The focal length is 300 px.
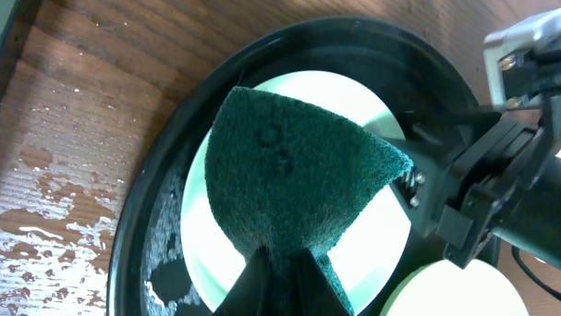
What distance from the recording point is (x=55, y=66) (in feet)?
0.51

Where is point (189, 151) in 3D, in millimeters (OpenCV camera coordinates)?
(-54, -4, 180)

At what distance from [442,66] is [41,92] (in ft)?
0.96

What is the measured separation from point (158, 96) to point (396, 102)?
18.9 cm

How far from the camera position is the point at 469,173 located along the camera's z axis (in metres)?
0.16

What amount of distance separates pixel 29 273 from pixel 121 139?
0.08m

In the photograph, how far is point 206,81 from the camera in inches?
6.69

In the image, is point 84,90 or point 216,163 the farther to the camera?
point 84,90

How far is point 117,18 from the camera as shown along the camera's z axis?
166 mm

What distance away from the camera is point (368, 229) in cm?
25.3

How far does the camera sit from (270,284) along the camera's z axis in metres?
0.08

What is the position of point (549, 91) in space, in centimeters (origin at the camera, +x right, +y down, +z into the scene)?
(12.4, -3.0, 13.6)

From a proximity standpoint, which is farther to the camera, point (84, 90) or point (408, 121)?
point (408, 121)

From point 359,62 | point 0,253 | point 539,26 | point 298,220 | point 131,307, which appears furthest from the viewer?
point 359,62

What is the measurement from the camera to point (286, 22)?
0.696 feet

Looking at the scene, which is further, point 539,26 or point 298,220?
point 539,26

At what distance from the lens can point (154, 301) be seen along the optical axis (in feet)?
0.60

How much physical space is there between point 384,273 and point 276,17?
0.729ft

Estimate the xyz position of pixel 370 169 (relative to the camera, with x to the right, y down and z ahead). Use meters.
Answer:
(0.027, 0.004, 0.092)

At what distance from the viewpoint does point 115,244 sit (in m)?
0.17

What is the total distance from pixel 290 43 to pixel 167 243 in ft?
0.49

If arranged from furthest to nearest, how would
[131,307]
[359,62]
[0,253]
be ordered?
[359,62]
[131,307]
[0,253]
